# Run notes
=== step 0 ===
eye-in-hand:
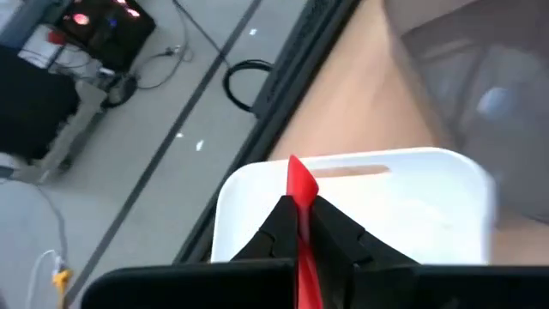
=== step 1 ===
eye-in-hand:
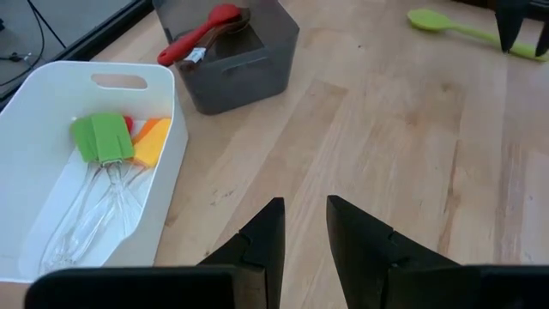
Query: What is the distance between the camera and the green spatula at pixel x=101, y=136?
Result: 0.28 m.
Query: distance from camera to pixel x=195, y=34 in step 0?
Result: 1.77 m.
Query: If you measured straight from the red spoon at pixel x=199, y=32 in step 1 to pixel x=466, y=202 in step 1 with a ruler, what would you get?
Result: 0.34 m.
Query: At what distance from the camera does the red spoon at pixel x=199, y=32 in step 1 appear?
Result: 0.32 m.
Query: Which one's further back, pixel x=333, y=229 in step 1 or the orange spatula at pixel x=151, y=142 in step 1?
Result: The orange spatula at pixel x=151, y=142 in step 1.
